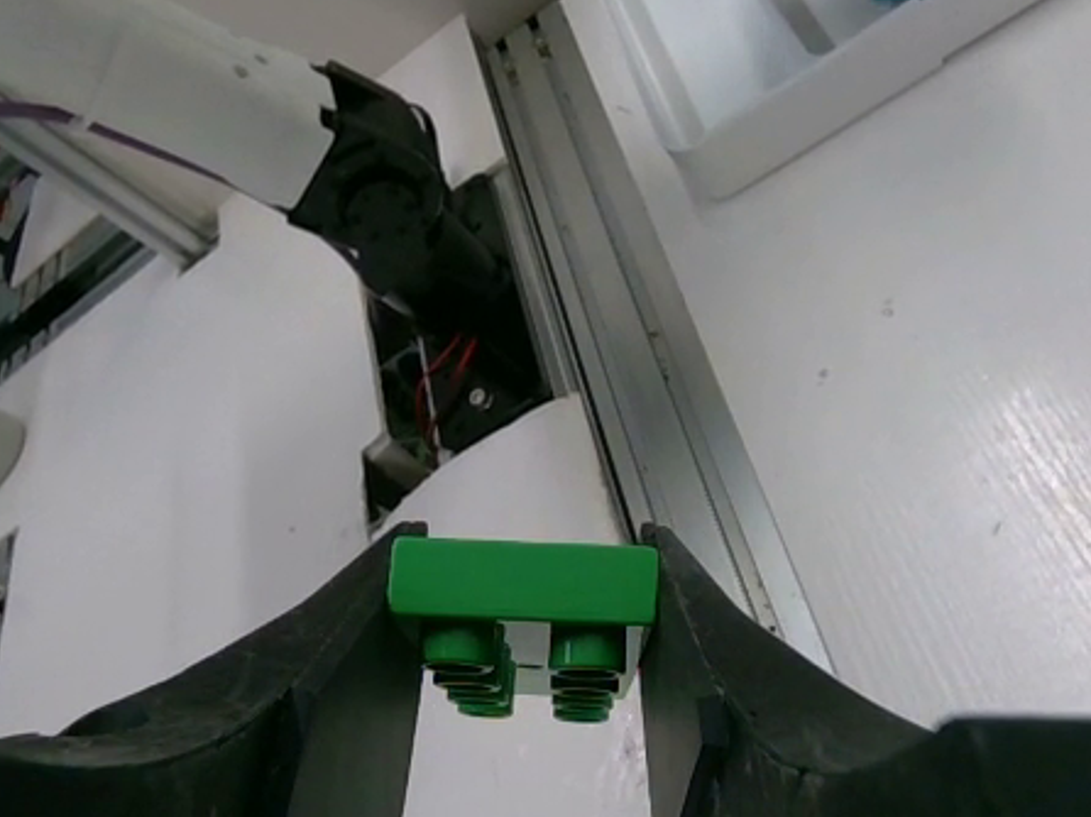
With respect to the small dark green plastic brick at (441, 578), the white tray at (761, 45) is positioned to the right in the frame.
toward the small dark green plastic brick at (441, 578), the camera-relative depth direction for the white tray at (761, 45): closer
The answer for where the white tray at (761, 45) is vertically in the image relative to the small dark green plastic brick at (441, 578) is up.
